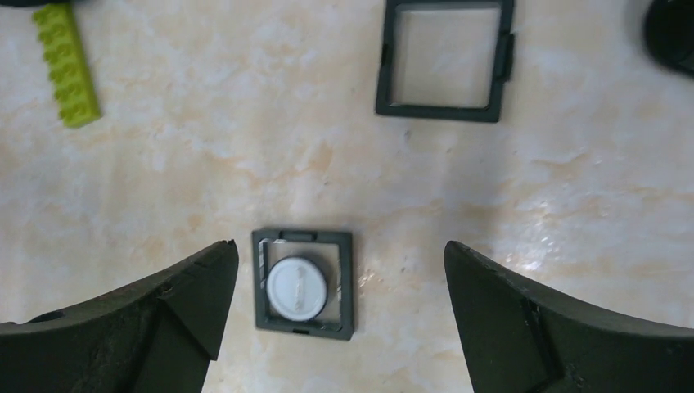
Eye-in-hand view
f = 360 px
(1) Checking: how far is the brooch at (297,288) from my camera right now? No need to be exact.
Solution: About 23 centimeters from the camera.
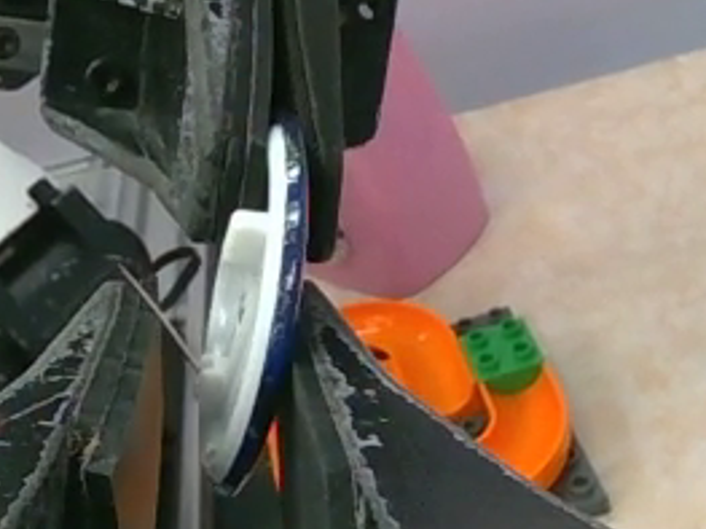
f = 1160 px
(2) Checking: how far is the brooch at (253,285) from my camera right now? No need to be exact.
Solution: About 12 centimeters from the camera.
